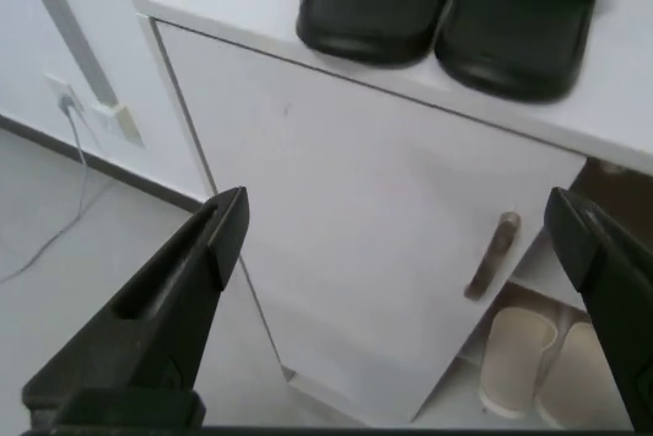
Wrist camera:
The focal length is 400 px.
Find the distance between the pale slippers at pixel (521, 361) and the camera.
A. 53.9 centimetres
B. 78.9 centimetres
A

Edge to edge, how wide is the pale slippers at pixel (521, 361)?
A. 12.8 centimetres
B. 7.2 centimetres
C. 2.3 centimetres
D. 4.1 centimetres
B

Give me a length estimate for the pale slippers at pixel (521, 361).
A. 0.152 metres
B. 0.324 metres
A

